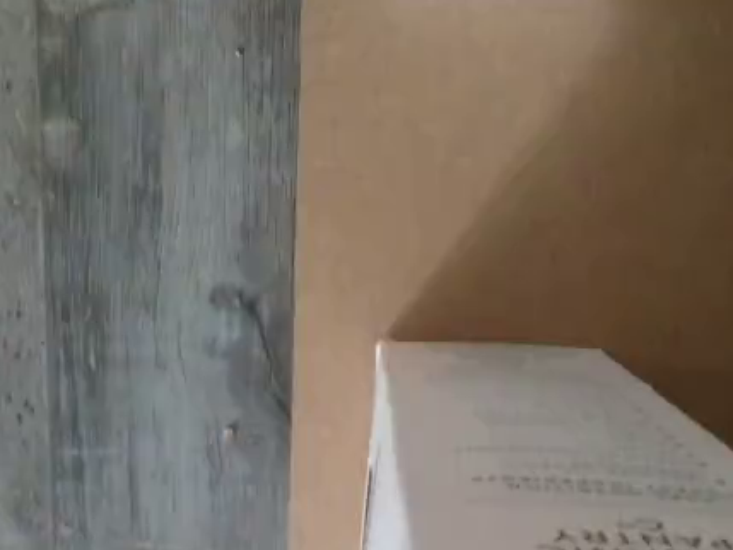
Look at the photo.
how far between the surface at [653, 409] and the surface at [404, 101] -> 115mm
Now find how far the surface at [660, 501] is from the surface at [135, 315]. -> 245mm
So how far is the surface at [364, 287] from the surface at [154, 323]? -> 105mm
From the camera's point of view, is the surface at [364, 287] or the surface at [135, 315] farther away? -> the surface at [135, 315]
